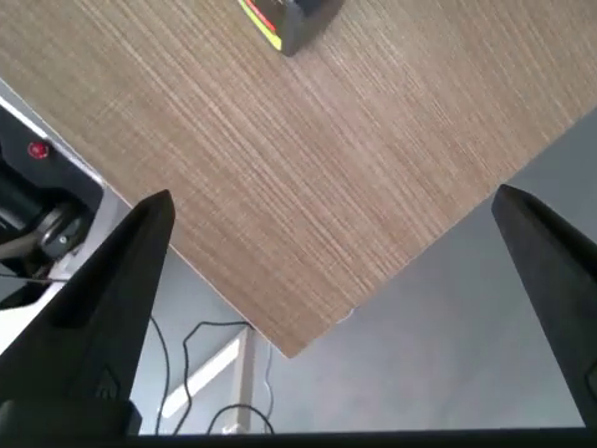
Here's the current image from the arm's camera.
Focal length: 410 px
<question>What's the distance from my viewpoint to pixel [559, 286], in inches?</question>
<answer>Approximately 4 inches</answer>
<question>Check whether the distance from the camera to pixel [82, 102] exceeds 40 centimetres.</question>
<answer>No</answer>
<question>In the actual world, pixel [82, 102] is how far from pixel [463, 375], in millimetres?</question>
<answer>Approximately 1192 millimetres</answer>
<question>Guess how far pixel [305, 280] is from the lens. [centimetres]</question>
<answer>Approximately 26 centimetres</answer>
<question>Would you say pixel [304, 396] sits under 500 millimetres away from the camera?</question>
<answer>No</answer>
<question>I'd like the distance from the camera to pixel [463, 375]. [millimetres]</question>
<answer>Approximately 1139 millimetres</answer>
